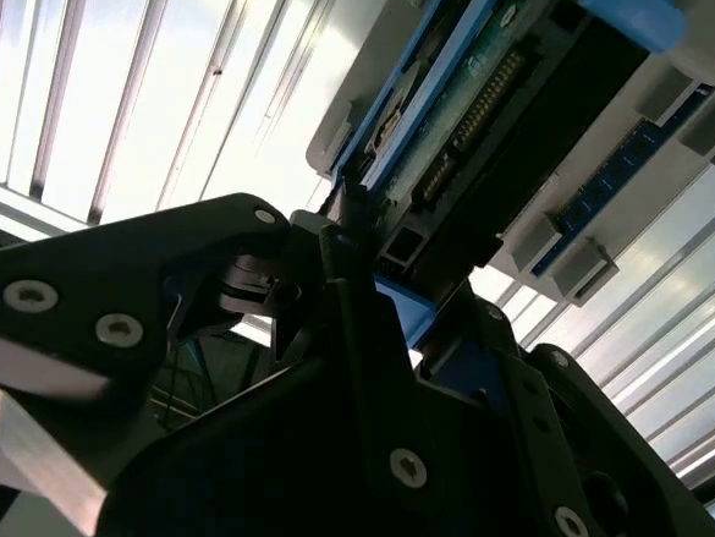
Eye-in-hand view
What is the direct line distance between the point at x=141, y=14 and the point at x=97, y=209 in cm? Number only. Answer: 13.5
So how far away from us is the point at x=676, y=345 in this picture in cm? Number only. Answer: 36.5
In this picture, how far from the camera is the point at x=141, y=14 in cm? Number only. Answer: 26.1
